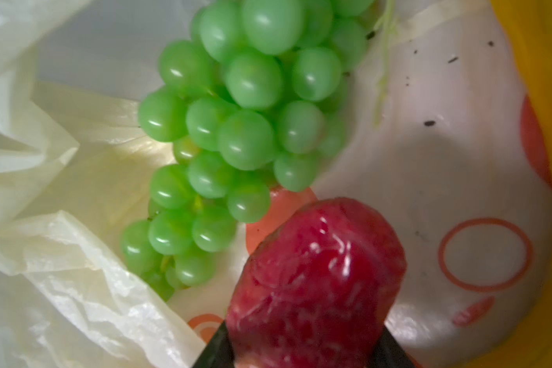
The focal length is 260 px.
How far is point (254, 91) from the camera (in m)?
0.083
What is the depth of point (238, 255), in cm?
13.4
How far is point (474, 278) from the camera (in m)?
0.112
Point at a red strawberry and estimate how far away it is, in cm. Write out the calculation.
Position in the image: (318, 287)
Endpoints: (243, 272), (381, 330)
Size in pixels = sqrt((381 - 243)^2 + (330 - 272)^2) = 150 px
Actual size ≈ 4.3 cm
Depth = focal length * actual size / size in pixels = 260 * 4.3 / 150 = 7.5 cm
